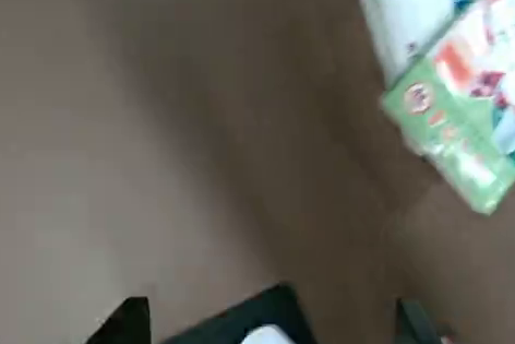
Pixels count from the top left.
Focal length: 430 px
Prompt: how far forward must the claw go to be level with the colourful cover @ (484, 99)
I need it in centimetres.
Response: 29.1

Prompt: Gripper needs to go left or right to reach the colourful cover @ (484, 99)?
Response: right

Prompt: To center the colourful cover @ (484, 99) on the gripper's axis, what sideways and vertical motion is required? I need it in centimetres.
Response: right by 19.4, up by 8.3

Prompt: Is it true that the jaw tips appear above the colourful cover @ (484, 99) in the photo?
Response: no

